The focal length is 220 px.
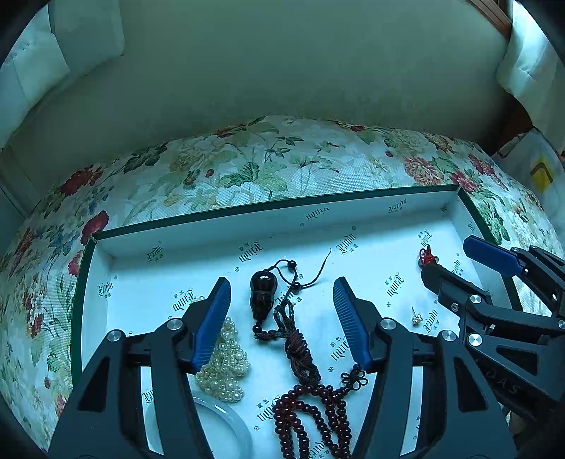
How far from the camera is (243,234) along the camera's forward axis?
0.15m

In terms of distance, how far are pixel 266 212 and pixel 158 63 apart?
296mm

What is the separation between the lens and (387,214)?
167 millimetres

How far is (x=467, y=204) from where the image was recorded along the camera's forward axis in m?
0.15

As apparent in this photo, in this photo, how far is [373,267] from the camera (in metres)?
0.15

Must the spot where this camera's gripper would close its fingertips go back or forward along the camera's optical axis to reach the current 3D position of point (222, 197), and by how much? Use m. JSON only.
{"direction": "forward", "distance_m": 0.061}

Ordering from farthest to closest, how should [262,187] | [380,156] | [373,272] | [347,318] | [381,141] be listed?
1. [381,141]
2. [380,156]
3. [262,187]
4. [373,272]
5. [347,318]

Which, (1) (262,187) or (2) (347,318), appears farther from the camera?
(1) (262,187)

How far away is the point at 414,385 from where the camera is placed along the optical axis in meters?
0.10

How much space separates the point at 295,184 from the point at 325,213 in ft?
0.19

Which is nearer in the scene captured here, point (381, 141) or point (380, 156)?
point (380, 156)

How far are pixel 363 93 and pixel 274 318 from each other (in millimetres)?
388

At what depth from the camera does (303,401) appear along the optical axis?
93mm

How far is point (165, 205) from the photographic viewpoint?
0.19 metres

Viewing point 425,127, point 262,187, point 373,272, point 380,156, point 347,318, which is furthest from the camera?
point 425,127

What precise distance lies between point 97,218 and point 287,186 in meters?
0.23

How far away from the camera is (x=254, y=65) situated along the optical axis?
25.7 cm

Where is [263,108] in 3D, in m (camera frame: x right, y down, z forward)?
(-0.030, -0.198, 0.320)

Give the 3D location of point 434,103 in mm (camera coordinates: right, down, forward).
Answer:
(337, -276, 334)

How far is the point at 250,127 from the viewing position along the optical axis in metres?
0.26

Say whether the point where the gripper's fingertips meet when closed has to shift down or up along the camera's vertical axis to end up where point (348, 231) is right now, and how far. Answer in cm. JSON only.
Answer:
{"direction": "up", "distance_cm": 3.2}

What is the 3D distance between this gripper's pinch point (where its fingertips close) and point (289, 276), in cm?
1.5

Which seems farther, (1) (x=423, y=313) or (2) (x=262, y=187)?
(2) (x=262, y=187)

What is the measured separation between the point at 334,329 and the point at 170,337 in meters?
0.10

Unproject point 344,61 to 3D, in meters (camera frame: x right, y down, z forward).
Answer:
(0.101, -0.271, 0.268)

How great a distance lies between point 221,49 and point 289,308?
0.33 metres

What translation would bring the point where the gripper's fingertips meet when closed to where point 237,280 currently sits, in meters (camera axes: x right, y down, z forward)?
(-0.030, 0.000, 0.012)
